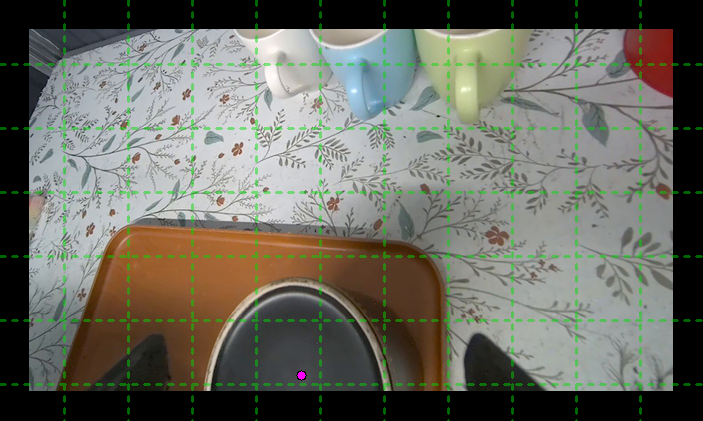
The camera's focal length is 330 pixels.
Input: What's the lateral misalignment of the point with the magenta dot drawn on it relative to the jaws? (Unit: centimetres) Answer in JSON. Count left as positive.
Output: {"left_cm": 0.6}
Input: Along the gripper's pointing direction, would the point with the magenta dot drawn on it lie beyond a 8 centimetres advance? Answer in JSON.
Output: {"answer": false}
